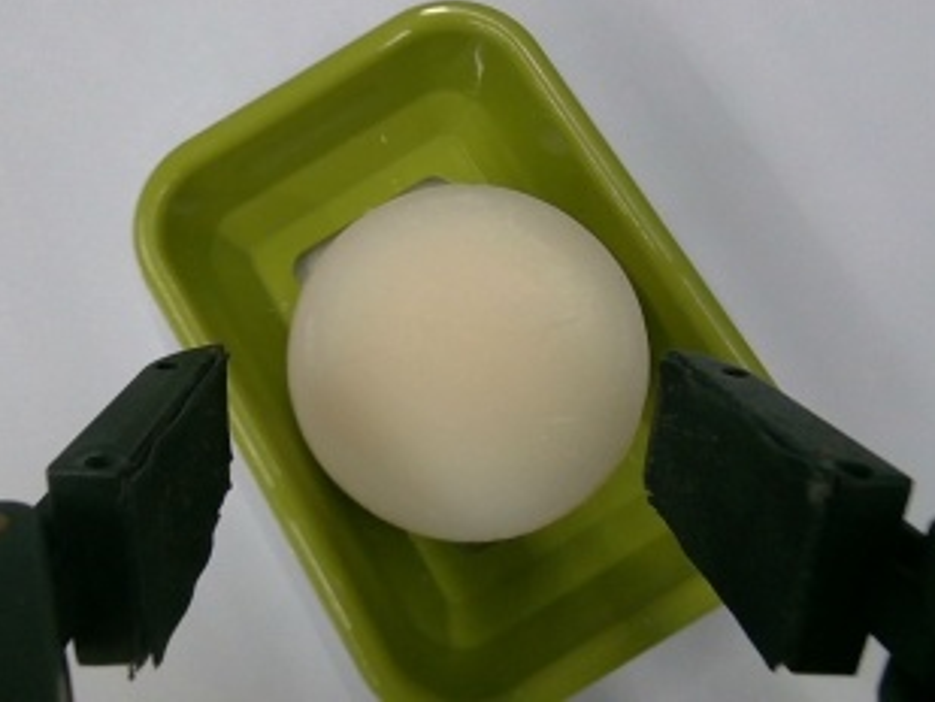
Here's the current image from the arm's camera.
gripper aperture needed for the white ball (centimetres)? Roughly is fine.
6
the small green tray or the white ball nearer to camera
white ball
